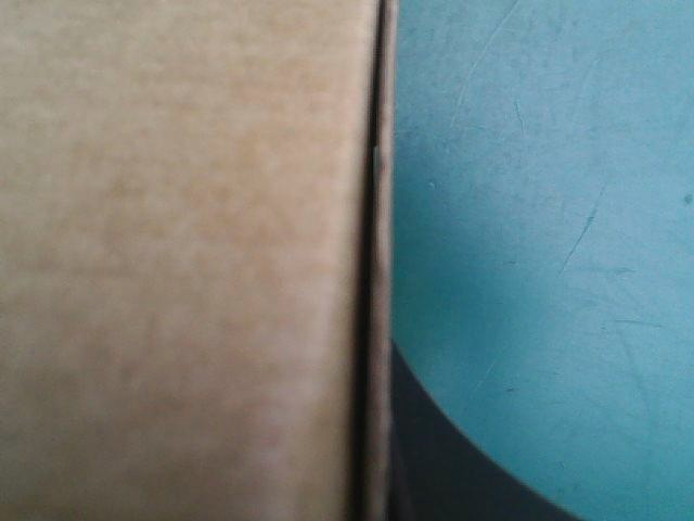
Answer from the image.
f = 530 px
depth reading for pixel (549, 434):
23 cm
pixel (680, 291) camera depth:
22 cm
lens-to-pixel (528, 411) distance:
23 cm
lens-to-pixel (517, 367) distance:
23 cm
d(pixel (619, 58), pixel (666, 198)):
6 cm
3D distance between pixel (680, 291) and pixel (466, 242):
9 cm
